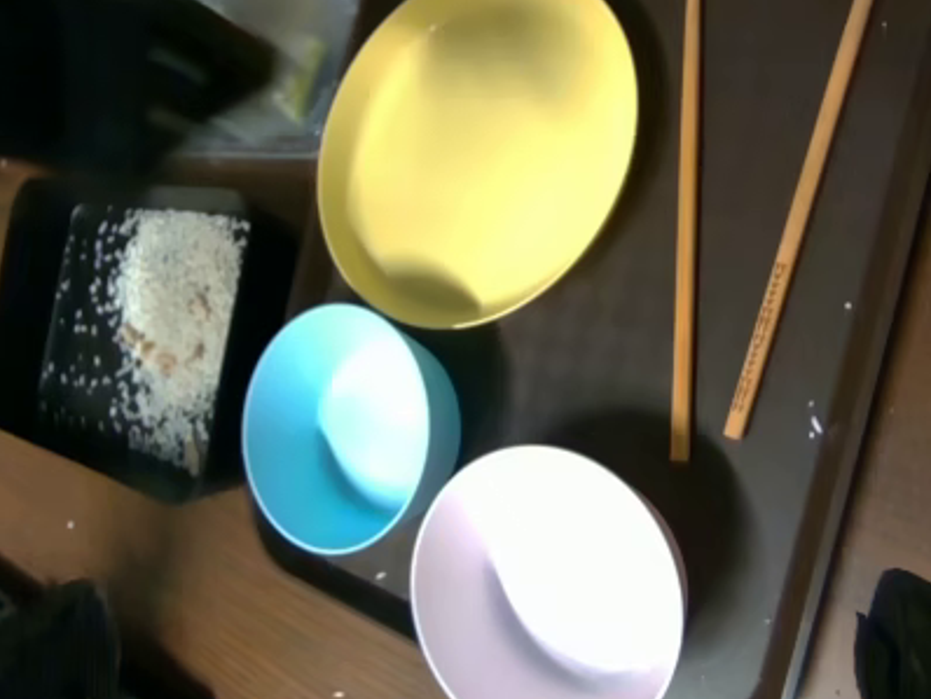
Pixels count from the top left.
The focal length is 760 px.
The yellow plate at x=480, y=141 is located 326 mm from the end effector's fingertips.
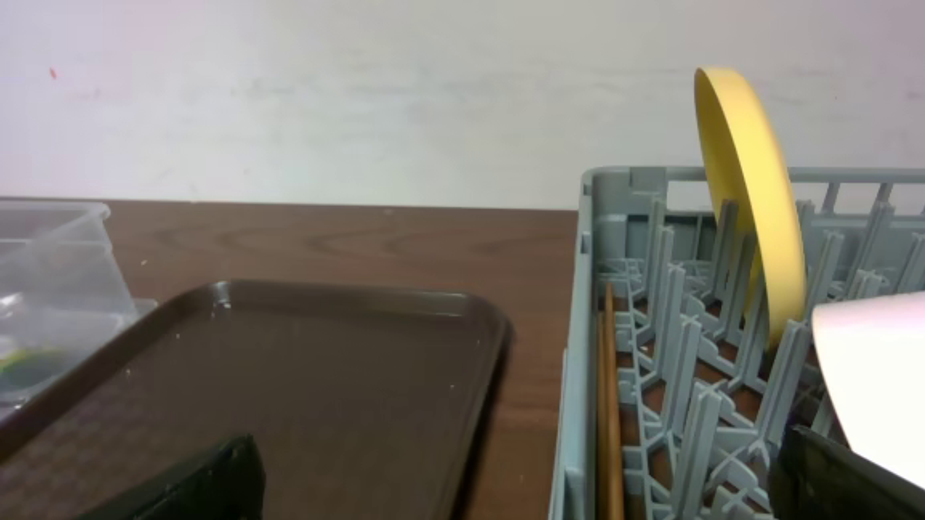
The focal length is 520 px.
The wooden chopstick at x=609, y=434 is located 208 mm from the end effector's fingertips.
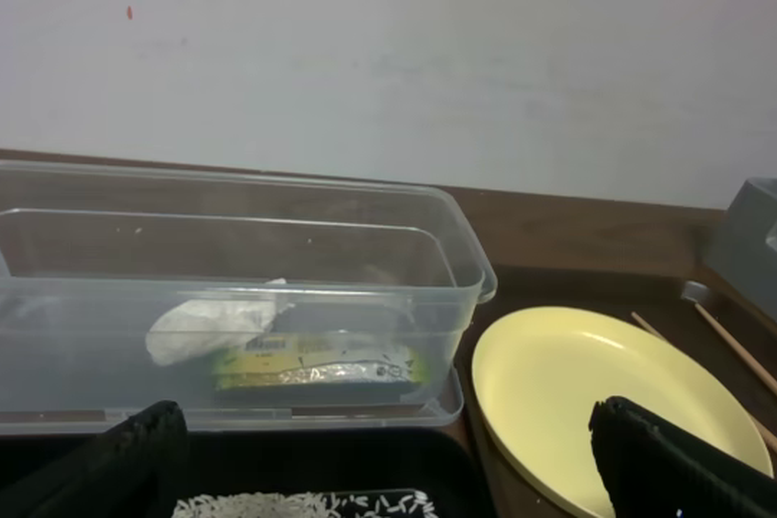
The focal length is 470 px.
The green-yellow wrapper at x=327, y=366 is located 187 mm from the end effector's fingertips.
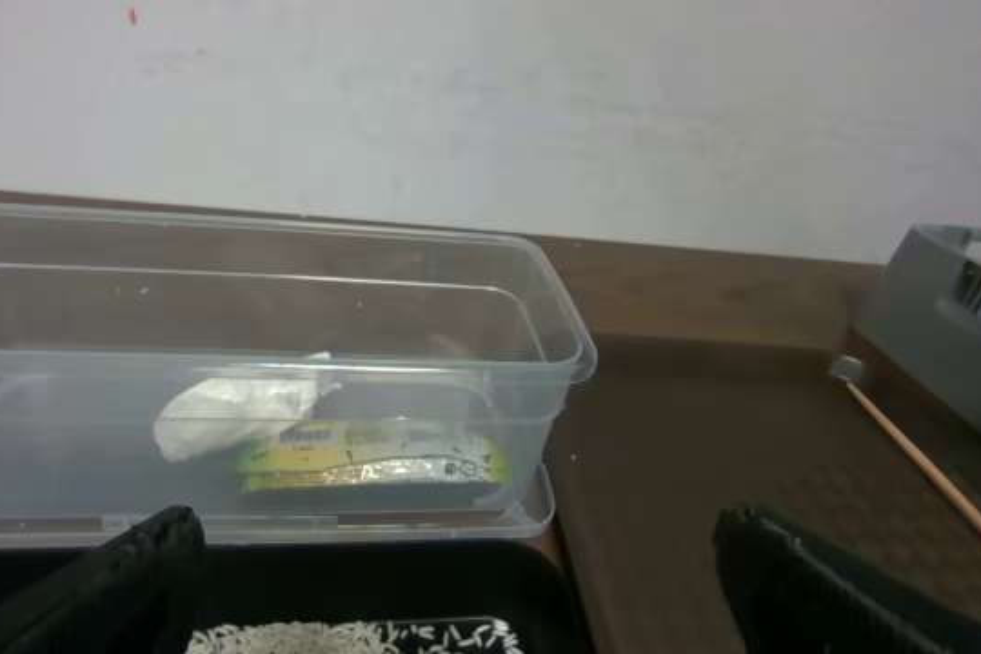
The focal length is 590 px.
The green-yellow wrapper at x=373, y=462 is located 188 mm from the end effector's fingertips.
